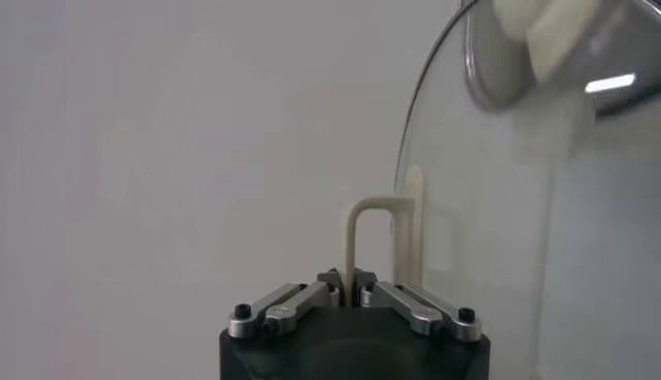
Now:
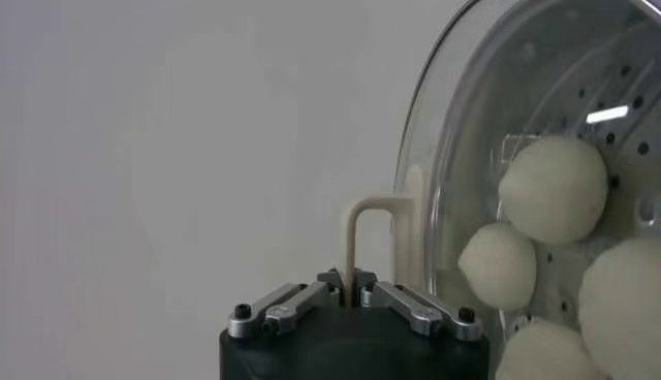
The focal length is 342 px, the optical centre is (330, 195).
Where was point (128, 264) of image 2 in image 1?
[183, 102]
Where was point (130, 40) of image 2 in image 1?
out of view
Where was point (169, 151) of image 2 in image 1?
out of view
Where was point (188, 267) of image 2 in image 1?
[237, 103]
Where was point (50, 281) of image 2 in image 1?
[115, 118]
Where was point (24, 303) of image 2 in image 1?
[95, 137]
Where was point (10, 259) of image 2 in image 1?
[81, 99]
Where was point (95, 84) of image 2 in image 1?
out of view
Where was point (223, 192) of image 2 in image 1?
[268, 32]
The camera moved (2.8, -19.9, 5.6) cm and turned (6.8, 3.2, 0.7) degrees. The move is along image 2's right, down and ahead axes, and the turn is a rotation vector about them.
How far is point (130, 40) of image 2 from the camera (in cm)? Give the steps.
In image 1: out of view, so can't triangulate
Depth ≈ 55.2 cm
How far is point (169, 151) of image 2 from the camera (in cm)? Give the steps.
In image 1: out of view, so can't triangulate
Depth ≈ 54.2 cm
